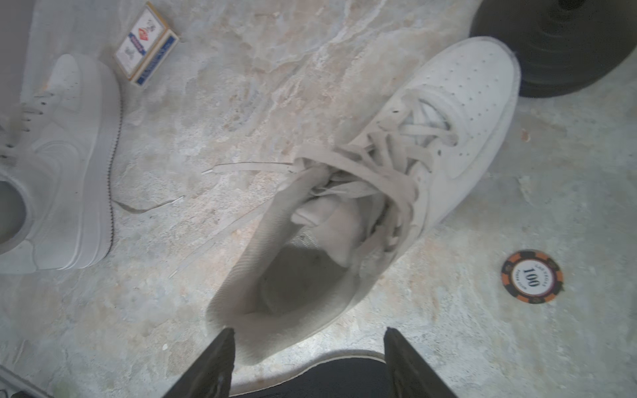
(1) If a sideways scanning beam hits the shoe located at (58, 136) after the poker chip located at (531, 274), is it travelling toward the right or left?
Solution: left
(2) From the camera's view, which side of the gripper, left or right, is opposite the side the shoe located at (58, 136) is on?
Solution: right
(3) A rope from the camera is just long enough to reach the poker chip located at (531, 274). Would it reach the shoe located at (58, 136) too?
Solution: no
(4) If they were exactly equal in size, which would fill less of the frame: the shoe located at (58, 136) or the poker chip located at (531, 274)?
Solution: the shoe
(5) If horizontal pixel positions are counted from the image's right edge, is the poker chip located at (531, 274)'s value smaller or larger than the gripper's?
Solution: smaller
